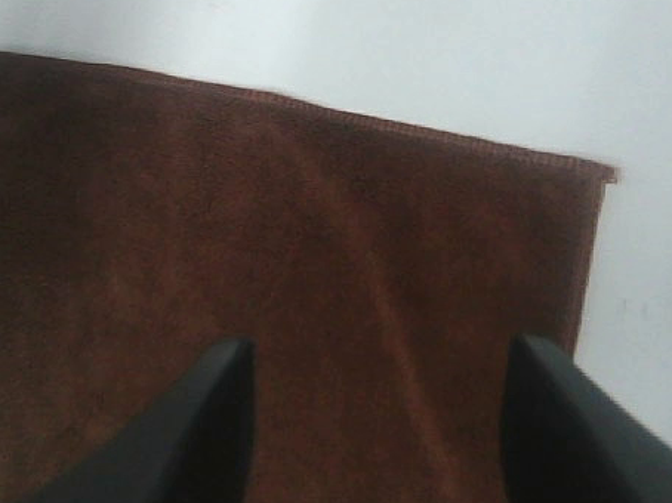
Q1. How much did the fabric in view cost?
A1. Can't tell from a photo

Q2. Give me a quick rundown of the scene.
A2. A dark brown cloth with a stitched edge lies on a plain pale surface, with a faint crease running down it. Two dark, blurry gripper fingers show at the bottom of the frame. Nothing else is visible on the surface.

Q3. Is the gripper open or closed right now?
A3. Open, fingers apart

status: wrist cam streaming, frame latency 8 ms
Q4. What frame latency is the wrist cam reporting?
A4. 8 ms

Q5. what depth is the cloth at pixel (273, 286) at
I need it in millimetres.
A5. approx. 258mm

